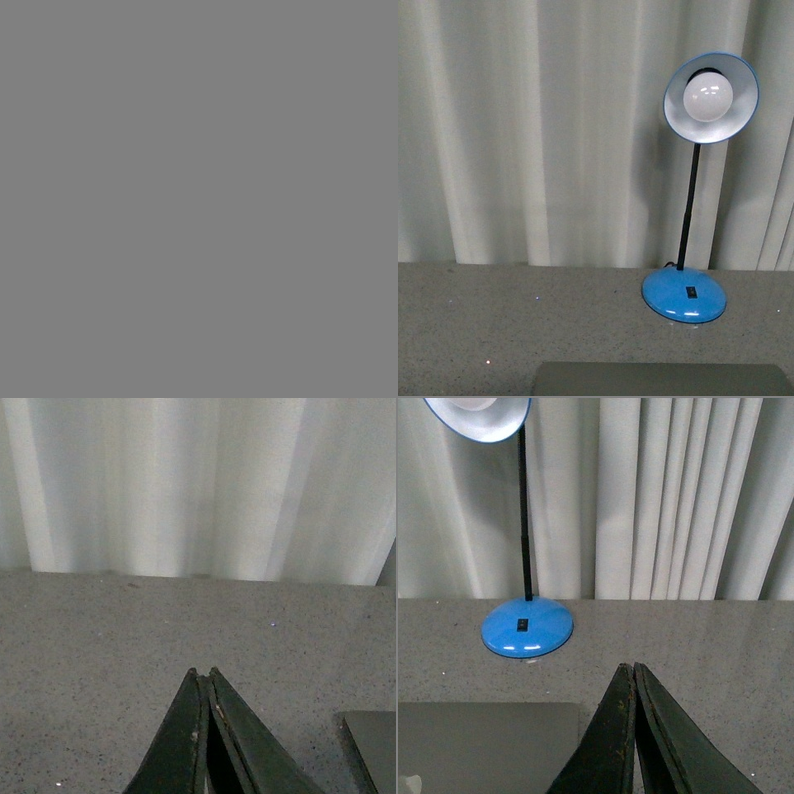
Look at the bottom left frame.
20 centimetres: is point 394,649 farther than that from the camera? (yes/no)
Yes
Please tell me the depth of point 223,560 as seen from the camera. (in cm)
58.3 centimetres
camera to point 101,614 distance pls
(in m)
0.495 metres
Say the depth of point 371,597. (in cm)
59.0 centimetres
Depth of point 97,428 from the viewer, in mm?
478 millimetres
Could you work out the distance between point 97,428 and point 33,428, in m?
0.074 metres
